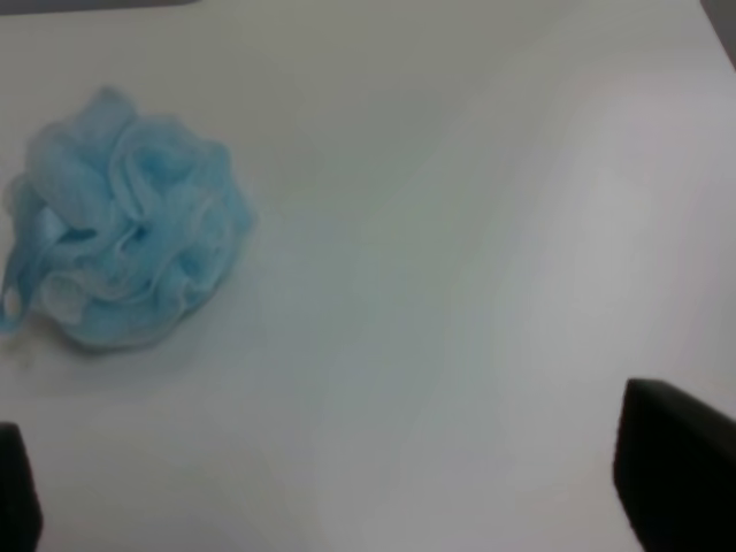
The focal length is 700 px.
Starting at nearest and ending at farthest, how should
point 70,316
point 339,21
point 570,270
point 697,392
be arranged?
point 70,316
point 697,392
point 570,270
point 339,21

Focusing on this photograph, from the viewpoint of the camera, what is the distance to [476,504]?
0.364 m

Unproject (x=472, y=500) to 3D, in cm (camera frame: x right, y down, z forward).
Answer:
(5.0, 10.8, 36.5)

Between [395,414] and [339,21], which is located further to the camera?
[339,21]

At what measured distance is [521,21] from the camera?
58.9 cm

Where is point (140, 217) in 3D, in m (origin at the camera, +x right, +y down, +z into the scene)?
(-0.115, -0.036, 0.347)

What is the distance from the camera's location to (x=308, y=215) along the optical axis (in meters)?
0.475

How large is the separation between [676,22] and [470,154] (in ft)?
0.759

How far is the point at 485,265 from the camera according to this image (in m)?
0.450

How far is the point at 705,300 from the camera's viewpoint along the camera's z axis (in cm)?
43.1

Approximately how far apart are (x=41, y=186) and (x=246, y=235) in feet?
0.374

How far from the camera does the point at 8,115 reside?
53.2cm

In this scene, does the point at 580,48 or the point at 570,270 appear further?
the point at 580,48

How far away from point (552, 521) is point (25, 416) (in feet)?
0.948

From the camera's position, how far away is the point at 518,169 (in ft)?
1.627

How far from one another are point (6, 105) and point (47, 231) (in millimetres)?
256

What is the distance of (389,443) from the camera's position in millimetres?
383

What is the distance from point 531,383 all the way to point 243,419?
0.164 metres

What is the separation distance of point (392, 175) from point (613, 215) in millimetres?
151

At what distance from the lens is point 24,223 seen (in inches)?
14.14

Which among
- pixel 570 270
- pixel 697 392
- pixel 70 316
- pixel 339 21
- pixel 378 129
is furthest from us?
pixel 339 21

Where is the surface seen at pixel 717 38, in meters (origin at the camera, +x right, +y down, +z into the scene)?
(0.275, -0.203, 0.573)

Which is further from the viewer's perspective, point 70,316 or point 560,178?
point 560,178
